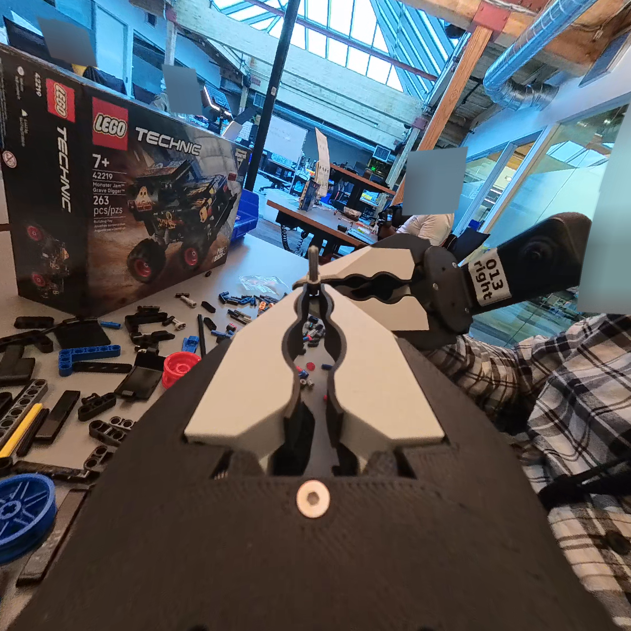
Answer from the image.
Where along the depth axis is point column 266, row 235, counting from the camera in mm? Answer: 3412 mm
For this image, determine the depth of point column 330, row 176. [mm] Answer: 2744 mm
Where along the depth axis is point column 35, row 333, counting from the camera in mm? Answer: 216 mm
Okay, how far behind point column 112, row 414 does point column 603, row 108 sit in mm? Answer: 2409 mm
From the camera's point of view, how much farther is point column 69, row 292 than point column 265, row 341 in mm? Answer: 150 mm
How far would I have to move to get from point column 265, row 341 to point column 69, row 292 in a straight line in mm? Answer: 260 mm
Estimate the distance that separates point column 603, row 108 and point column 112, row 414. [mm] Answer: 4370 mm
